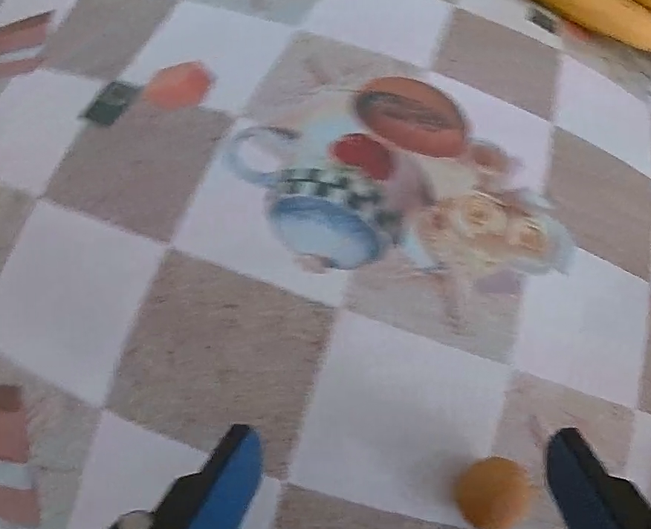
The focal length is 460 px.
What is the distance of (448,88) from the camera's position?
198 millimetres

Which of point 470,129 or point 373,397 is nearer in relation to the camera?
point 373,397

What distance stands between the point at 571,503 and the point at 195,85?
0.204 meters

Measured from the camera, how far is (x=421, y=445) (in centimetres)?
14.3

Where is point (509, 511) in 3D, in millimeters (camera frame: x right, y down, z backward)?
(55, 77, -119)

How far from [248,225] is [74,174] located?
81 millimetres

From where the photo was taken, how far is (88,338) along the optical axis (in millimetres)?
146

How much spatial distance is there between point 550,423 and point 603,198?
11.1 centimetres

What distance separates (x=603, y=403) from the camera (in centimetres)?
15.3

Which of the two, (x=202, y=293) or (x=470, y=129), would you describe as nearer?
(x=202, y=293)

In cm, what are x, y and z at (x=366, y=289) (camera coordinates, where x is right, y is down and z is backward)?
(1.5, 0.9, -16.2)

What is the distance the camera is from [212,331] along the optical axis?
0.151m

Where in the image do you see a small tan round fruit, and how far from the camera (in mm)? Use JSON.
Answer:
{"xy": [494, 492], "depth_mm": 120}

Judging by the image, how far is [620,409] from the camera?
0.153 m

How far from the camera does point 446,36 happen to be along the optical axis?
0.210 meters

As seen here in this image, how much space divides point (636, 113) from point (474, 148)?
0.123 metres

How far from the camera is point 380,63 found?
199mm

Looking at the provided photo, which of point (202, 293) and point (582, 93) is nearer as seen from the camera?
point (202, 293)
